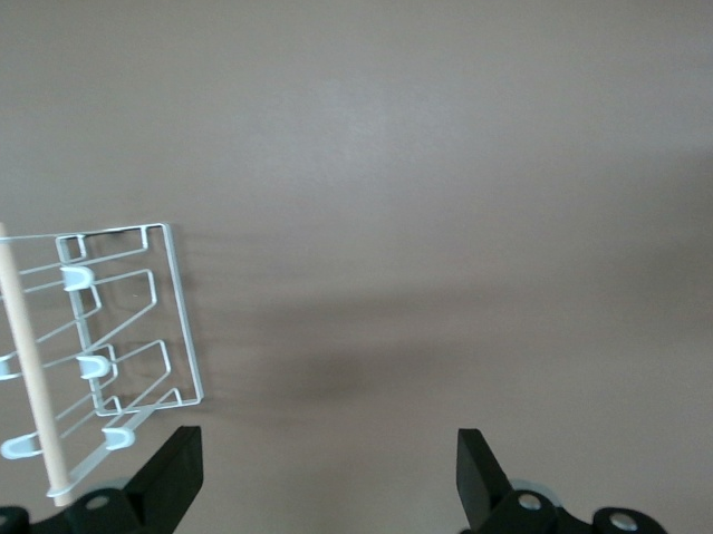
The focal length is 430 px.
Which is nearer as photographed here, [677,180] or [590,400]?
[677,180]

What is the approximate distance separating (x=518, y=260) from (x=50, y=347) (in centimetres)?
58.6

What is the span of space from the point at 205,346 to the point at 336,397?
175 millimetres

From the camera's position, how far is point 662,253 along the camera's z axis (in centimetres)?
51.0

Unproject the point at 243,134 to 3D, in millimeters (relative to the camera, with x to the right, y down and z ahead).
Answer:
(-129, -152, 496)

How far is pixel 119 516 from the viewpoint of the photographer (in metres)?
0.098

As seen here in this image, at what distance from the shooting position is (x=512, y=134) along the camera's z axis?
49.2 cm

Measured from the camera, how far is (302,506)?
566 millimetres

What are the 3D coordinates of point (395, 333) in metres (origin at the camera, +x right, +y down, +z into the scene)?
(0.048, 0.082, 0.529)

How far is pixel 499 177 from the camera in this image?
49.9cm

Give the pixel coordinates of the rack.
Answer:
[112, 346]

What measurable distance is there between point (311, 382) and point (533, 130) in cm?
39.9

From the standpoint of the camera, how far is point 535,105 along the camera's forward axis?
487 mm

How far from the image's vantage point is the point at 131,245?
20.36 inches

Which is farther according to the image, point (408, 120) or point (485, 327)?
point (485, 327)

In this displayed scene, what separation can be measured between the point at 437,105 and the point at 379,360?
30.9 cm

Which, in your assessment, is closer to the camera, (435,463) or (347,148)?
(347,148)

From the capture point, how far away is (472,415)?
544 millimetres
